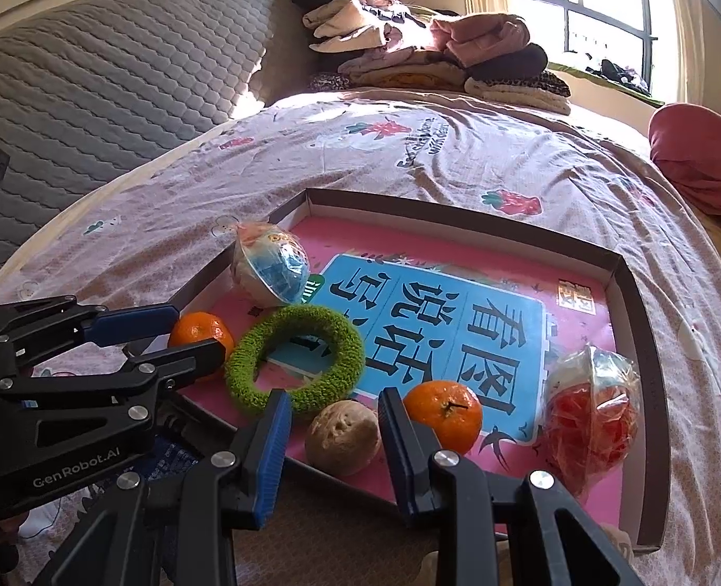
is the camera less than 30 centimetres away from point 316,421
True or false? True.
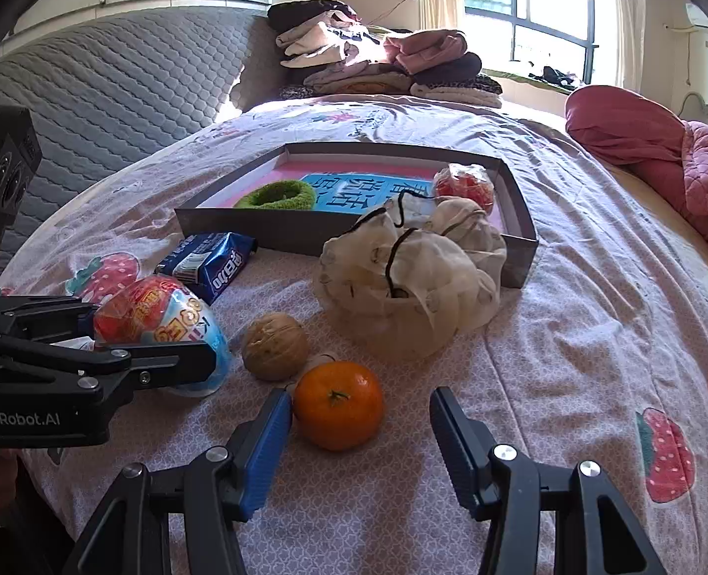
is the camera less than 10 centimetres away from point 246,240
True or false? False.
